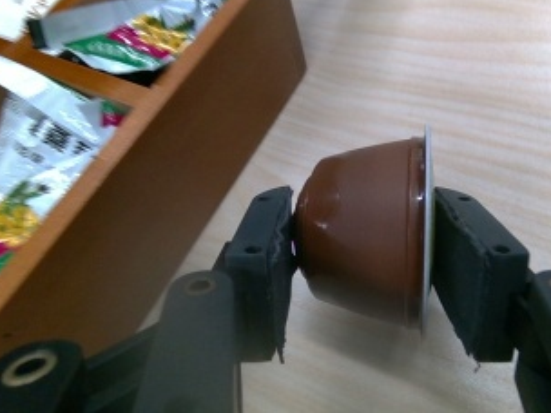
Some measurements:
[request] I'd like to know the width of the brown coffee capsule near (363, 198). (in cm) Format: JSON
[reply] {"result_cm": 3}
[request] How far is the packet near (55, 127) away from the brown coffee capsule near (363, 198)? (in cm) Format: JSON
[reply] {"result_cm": 10}
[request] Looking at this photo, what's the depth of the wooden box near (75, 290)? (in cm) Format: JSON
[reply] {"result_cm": 10}
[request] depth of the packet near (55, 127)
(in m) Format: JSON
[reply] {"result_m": 0.12}
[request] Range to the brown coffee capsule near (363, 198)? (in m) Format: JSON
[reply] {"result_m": 0.09}
